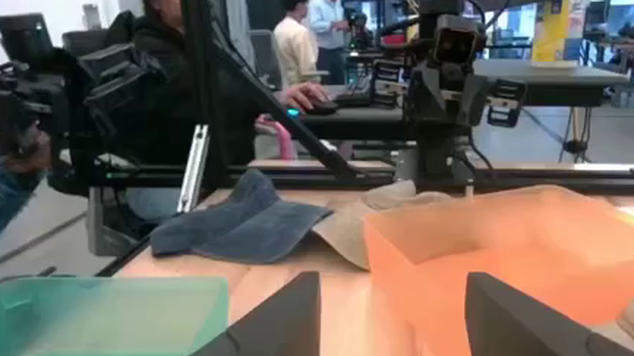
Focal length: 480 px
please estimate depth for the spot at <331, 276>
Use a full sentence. The camera sees the spot at <331, 276> at a depth of 50.1 centimeters.
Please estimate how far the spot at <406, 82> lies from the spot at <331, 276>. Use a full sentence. In the real scene, the spot at <406, 82> and the spot at <331, 276> are separated by 25.3 centimeters, point to point.
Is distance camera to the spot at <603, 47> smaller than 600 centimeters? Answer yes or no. Yes.
